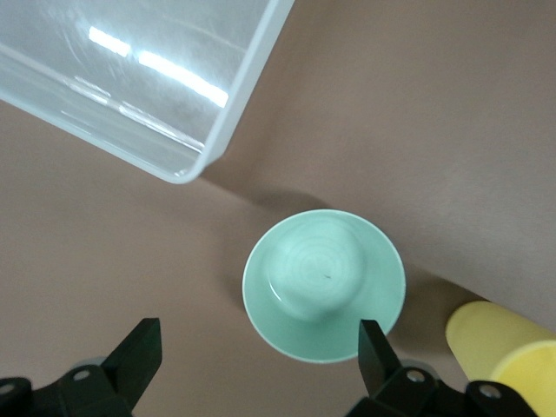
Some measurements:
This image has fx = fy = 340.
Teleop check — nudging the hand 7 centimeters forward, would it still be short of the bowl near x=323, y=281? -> Yep.
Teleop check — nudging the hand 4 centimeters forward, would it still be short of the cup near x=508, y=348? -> Yep.
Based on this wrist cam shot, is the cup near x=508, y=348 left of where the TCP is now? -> Nope.
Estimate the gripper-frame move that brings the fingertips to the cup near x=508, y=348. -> Right: 16.5 centimeters, then down: 3.6 centimeters, then forward: 5.9 centimeters.
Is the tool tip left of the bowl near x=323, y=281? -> Yep.
